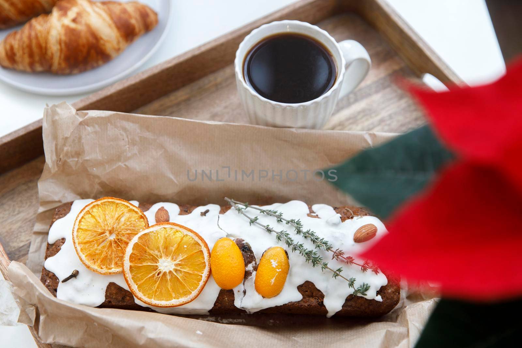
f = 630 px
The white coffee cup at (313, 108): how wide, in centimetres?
Just about 9.0 centimetres.
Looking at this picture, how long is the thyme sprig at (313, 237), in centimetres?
It comes to about 13.0 centimetres.
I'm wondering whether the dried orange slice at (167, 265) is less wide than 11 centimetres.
yes
